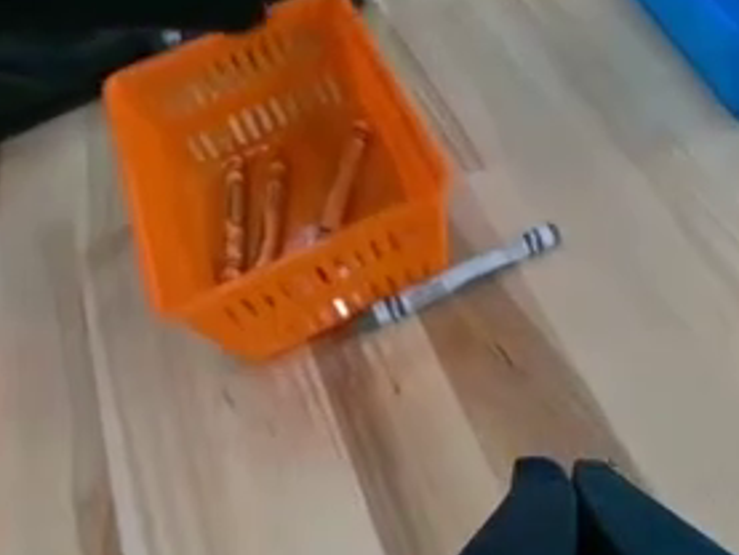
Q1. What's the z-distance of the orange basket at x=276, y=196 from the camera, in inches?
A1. about 16.1 in

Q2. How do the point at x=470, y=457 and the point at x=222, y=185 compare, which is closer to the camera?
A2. the point at x=470, y=457

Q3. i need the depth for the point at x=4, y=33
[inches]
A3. about 6.2 in

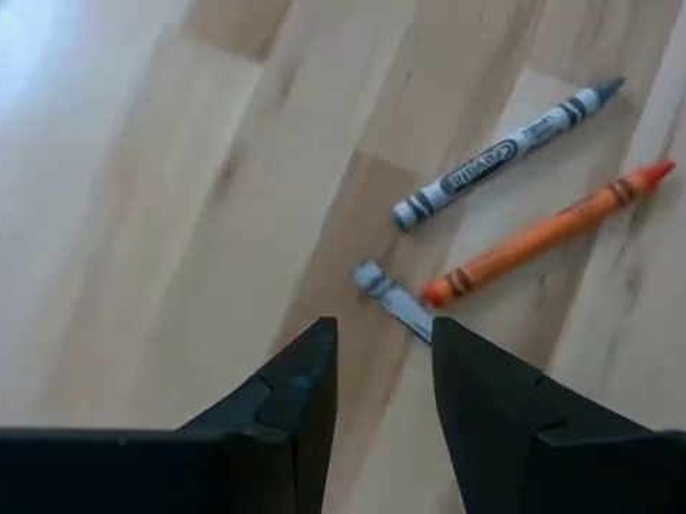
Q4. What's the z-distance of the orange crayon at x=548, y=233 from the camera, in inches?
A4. about 5.9 in

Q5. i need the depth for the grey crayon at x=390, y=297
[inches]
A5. about 6.0 in

